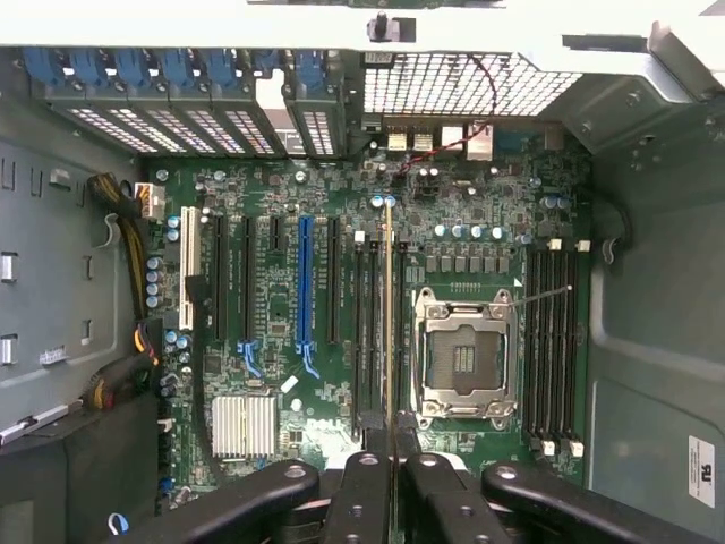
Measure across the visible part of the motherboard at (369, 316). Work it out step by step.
Real size ≈ 30.8 cm
Edge pixels: (165, 329), (587, 303)
Size in pixels = √((587 - 165)² + (329 - 303)²) = 423 px
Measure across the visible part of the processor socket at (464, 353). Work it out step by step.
Real size ≈ 8.3 cm
Edge pixels: (463, 417), (465, 301)
Size in pixels = √((465 - 463)² + (417 - 301)²) = 116 px
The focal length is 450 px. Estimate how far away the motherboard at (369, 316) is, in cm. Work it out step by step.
Depth = focal length × real size / size in pixels = 450 × 30.8 / 423 = 32.8 cm
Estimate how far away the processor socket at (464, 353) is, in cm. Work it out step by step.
Depth = focal length × real size / size in pixels = 450 × 8.3 / 116 = 32.2 cm
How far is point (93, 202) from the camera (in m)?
0.269
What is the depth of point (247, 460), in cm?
32.3
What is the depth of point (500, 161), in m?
0.323
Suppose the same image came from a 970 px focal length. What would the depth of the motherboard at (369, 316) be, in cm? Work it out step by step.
Depth = focal length × real size / size in pixels = 970 × 30.8 / 423 = 70.6 cm
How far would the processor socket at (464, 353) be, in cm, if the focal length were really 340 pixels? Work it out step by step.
Depth = focal length × real size / size in pixels = 340 × 8.3 / 116 = 24.3 cm
